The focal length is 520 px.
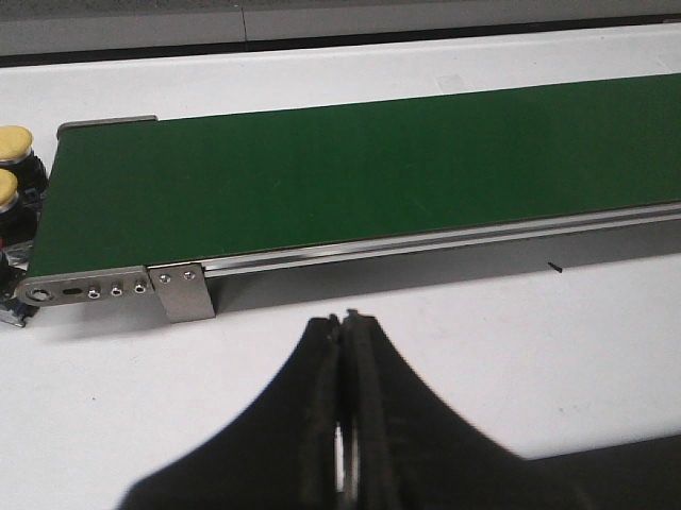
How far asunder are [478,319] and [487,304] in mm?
16

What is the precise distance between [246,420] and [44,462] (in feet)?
1.09

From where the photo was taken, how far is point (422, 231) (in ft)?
1.21

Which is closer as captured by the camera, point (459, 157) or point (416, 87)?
point (459, 157)

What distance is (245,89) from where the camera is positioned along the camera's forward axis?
1.896 feet

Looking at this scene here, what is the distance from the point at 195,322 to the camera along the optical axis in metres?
0.40

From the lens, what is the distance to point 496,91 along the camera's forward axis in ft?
1.55

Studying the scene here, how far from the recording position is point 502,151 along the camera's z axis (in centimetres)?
42.2

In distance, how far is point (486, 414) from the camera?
35.8cm

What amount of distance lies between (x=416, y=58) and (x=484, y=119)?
20.9cm

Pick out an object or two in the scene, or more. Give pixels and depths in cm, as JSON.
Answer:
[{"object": "green conveyor belt", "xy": [351, 175], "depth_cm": 40.2}]

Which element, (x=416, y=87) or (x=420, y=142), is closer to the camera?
(x=420, y=142)

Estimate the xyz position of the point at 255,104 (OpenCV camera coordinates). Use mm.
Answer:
(-92, -136, 562)

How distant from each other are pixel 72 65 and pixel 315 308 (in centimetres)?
42.1

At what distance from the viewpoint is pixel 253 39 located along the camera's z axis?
62.2cm

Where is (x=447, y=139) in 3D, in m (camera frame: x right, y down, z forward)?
(0.087, -0.075, 0.429)

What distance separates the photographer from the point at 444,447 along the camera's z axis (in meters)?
0.07

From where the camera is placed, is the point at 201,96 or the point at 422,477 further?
the point at 201,96
